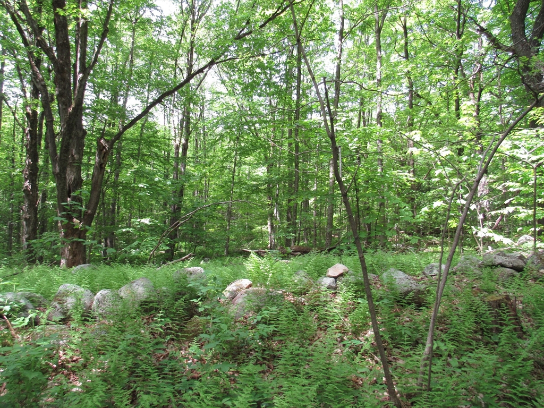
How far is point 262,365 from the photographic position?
281cm

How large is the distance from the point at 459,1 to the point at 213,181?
11.0 meters

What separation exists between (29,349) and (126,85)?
30.7 feet

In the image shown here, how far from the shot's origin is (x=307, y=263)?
5340mm

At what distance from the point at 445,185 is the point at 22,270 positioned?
36.1ft

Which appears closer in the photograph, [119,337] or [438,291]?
[438,291]

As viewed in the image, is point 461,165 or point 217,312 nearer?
point 217,312

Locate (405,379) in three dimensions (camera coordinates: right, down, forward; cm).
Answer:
(119, 158, 242)

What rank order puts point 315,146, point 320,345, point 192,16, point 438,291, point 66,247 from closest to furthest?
point 438,291 < point 320,345 < point 66,247 < point 315,146 < point 192,16

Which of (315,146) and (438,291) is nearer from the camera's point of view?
(438,291)

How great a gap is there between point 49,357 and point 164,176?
7988 millimetres

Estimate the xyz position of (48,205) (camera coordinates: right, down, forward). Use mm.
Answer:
(-10619, 88, 12766)

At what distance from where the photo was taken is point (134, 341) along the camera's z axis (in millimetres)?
3033

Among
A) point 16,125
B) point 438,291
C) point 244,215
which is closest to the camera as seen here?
point 438,291

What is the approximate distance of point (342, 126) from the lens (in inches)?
289

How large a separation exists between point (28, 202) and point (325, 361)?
1203 centimetres

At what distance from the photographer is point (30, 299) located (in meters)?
3.85

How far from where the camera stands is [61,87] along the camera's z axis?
6.49 m

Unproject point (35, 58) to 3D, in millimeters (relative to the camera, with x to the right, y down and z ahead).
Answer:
(-6656, -4101, 7570)

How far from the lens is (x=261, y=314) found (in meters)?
3.48

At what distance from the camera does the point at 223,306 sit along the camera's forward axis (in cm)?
347

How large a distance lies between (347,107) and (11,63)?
15031mm

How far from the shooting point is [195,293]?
398 cm
